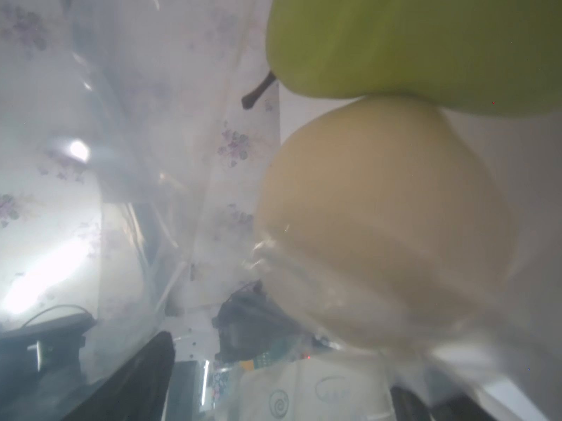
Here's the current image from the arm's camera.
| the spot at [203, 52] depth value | 51.9 cm |
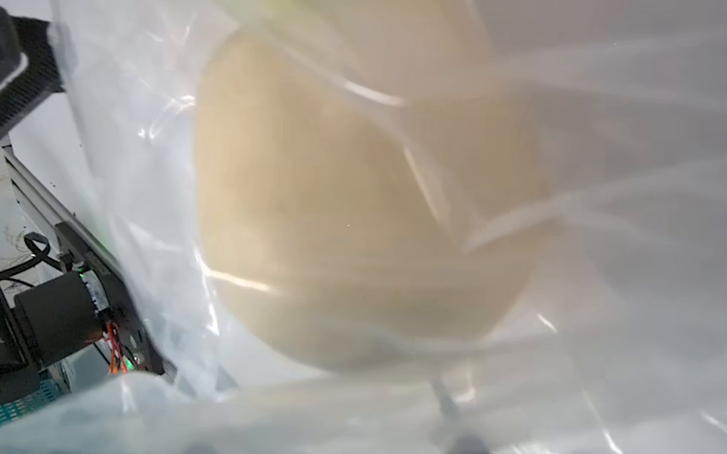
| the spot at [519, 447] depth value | 16.1 cm |
